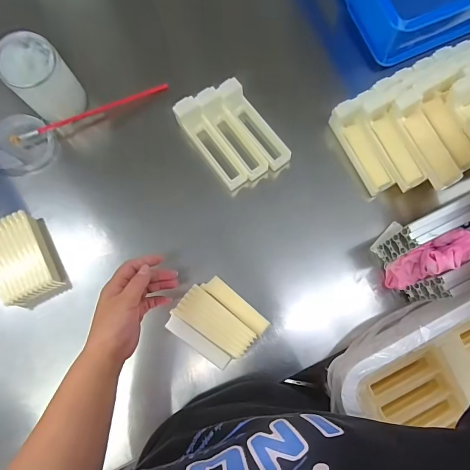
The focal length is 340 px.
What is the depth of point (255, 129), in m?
0.516
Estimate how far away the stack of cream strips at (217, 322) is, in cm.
49.8
